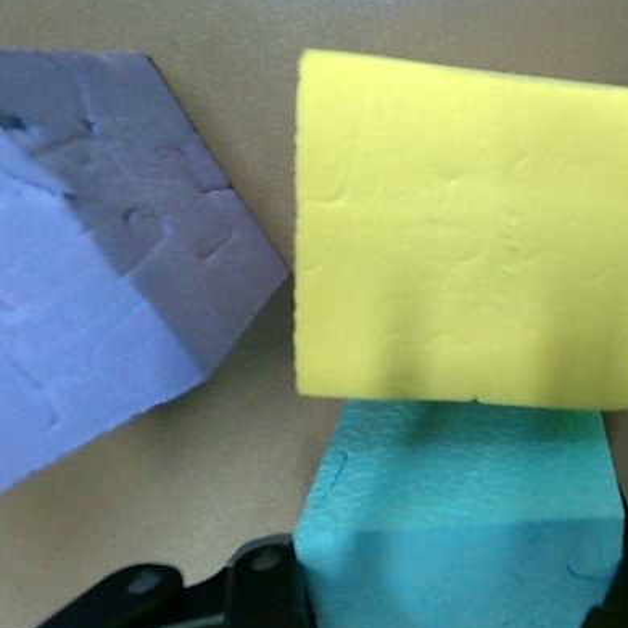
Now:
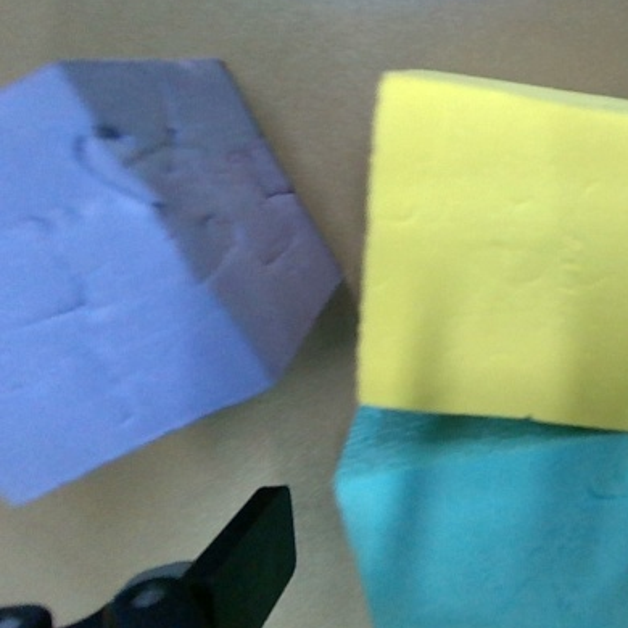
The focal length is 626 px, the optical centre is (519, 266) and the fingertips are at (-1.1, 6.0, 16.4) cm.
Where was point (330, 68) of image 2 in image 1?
[263, 59]
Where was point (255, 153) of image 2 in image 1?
[188, 148]
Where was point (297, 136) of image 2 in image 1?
[233, 130]
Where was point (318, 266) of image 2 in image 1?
[260, 261]
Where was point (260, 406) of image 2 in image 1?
[211, 409]
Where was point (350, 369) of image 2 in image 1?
[290, 361]
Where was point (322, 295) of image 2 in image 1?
[266, 290]
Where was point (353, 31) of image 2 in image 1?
[283, 19]
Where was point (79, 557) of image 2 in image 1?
[32, 581]
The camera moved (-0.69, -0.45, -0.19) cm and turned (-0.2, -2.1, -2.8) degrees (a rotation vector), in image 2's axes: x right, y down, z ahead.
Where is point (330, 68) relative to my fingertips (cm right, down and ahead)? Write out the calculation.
Match in image 1: (263, 59)
Lens distortion: small
Without the rotation = (263, 59) rotated by (0.2, 2.1, 2.8) degrees = (299, 48)
Shift in x = 299 − 330 = -31 px
Pixels from centre = 299 − 519 = -220 px
Depth = (focal length × move right − pixels from centre × move ahead) ÷ shift = (626 × (-0.69) − (-220) × (-0.19)) ÷ (-31) = (-431.94 − 41.8) ÷ (-31) = -473.74 ÷ (-31) = 15.3 cm
Right of the camera = (x − centre x) × depth ÷ focal length = (330 − 519) × 15.3 ÷ 626 = -4.6 cm
Down from the camera = (y − centre y) × depth ÷ focal length = (68 − 266) × 15.3 ÷ 626 = -4.8 cm
From the fingertips = (right, down, depth) − fingertips = (-4.6, -4.8, 15.3) − (-1.1, 6.0, 16.4) = (-3.5, -10.8, -1.1) cm
Between the fingers? no
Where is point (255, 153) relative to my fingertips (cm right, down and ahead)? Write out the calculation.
Match in image 1: (188, 148)
Lens distortion: small
Without the rotation = (188, 148) rotated by (0.2, 2.1, 2.8) degrees = (223, 133)
Shift in x = 223 − 255 = -32 px
Pixels from centre = 223 − 519 = -296 px
Depth = (focal length × move right − pixels from centre × move ahead) ÷ shift = (626 × (-0.69) − (-296) × (-0.19)) ÷ (-32) = (-431.94 − 56.24) ÷ (-32) = -488.18 ÷ (-32) = 15.3 cm
Right of the camera = (x − centre x) × depth ÷ focal length = (255 − 519) × 15.3 ÷ 626 = -6.5 cm
Down from the camera = (y − centre y) × depth ÷ focal length = (153 − 266) × 15.3 ÷ 626 = -2.8 cm
From the fingertips = (right, down, depth) − fingertips = (-6.5, -2.8, 15.3) − (-1.1, 6.0, 16.4) = (-5.4, -8.8, -1.1) cm
Between the fingers? no
